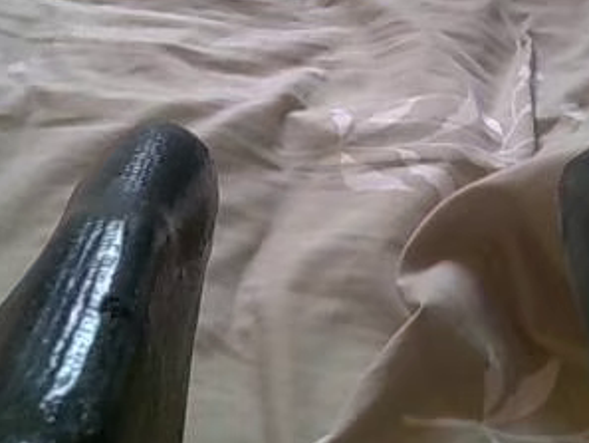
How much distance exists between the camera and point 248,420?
0.293 metres

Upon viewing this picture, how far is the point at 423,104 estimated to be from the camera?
1.301 feet

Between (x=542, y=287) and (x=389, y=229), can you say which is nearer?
(x=542, y=287)

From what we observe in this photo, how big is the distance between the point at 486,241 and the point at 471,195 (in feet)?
0.060

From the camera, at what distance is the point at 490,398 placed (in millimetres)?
290

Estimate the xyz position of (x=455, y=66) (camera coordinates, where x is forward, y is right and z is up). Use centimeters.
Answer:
(41.8, 8.7, 8.4)

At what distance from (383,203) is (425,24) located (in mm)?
138

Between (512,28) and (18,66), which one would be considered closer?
(18,66)

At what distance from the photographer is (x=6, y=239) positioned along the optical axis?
0.335 metres

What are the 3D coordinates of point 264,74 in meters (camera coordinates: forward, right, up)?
(0.405, -0.015, 0.076)

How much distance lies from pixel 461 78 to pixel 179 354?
13.90 inches

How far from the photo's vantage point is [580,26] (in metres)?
0.449

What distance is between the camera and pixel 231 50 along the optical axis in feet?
1.366

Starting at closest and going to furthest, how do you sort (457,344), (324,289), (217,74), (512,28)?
(457,344), (324,289), (217,74), (512,28)

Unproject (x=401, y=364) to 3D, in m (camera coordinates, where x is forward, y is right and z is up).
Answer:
(0.283, 0.038, -0.049)

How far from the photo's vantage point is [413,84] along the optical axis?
0.406 metres

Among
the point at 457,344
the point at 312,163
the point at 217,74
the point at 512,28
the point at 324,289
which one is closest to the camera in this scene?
the point at 457,344

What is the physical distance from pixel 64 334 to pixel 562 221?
2.72 inches

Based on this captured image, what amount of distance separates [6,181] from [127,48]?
10.1cm

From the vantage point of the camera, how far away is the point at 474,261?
11.83 inches

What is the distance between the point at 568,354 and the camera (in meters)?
0.298

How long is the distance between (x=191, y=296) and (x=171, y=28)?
35.7 cm
